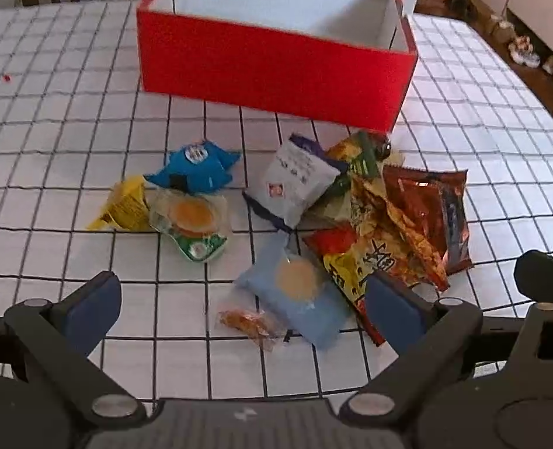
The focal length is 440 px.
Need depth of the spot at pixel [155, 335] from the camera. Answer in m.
0.299 m
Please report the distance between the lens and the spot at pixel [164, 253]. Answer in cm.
34.0 cm
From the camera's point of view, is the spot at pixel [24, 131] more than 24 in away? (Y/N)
N
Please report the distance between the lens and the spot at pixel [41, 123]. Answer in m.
0.404 m
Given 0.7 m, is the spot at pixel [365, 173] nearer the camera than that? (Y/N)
Y
